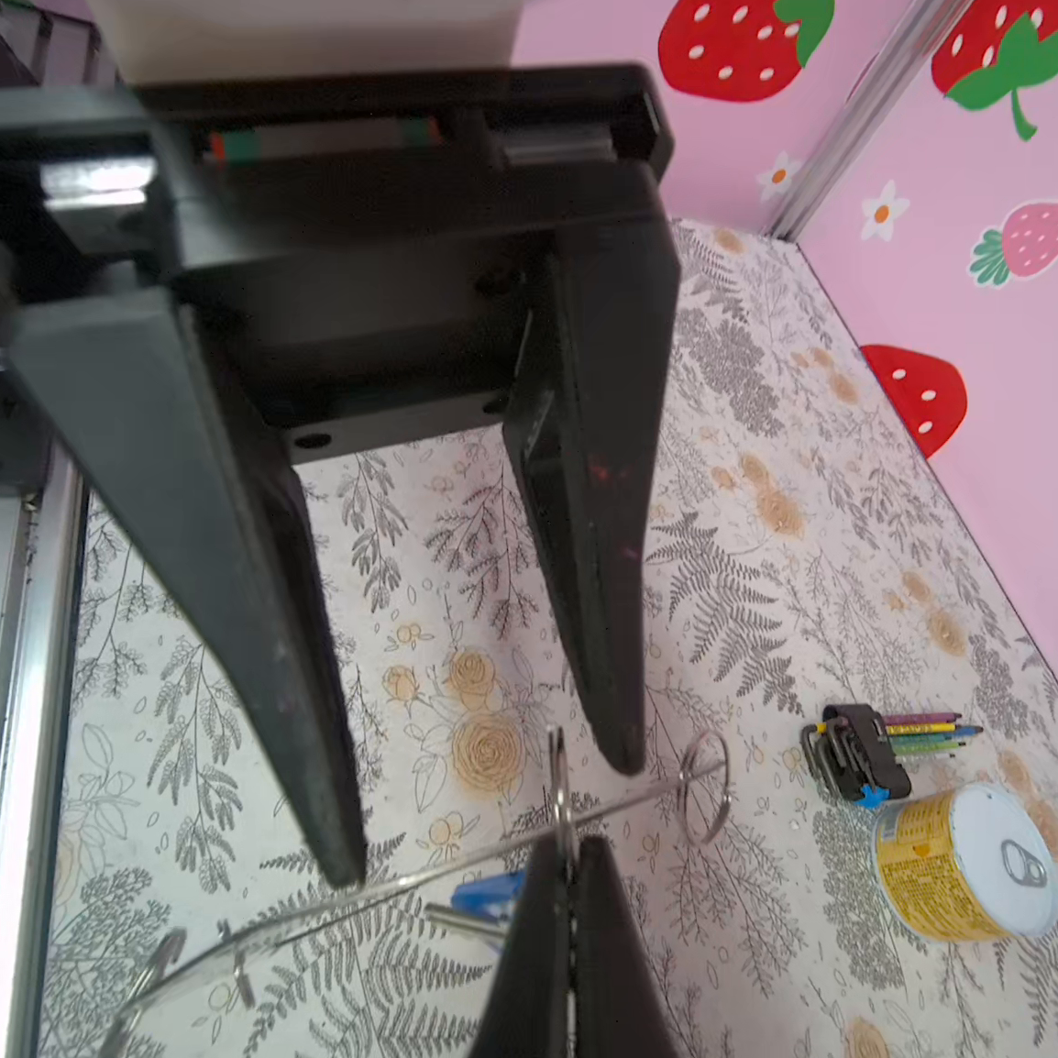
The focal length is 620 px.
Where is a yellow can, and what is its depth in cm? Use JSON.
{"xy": [960, 851], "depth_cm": 33.8}
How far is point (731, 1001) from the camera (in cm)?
31.2
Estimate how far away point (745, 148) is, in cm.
73.0
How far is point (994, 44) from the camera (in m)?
0.612
